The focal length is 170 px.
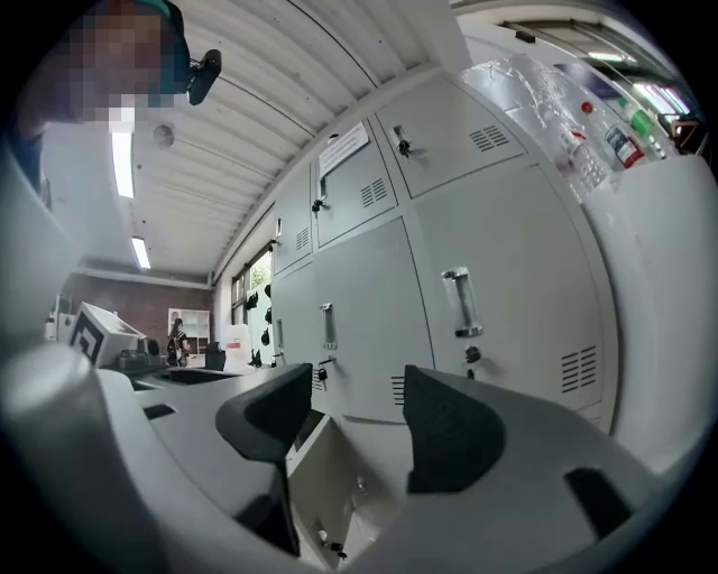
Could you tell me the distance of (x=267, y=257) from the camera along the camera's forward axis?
8.360ft

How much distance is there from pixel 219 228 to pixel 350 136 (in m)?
2.91

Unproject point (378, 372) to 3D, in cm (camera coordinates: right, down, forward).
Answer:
(4.1, 18.2, 32.1)

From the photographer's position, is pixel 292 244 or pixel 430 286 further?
pixel 292 244

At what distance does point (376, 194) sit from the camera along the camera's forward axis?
388mm

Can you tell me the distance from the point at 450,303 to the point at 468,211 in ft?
0.55

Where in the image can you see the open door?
[341,481]

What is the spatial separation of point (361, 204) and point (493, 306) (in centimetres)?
36.7

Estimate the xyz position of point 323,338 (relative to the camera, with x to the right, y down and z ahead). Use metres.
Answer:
(-0.086, 0.134, 0.403)

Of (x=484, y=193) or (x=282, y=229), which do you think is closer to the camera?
(x=484, y=193)

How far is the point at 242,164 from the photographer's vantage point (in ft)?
4.57

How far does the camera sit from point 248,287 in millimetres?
2954

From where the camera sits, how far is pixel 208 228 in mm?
2166

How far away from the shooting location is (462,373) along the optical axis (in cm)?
23.4

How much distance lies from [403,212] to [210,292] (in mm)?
5309

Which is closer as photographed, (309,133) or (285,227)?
(285,227)

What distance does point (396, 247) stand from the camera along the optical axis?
33.9cm

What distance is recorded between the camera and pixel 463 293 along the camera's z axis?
253 millimetres
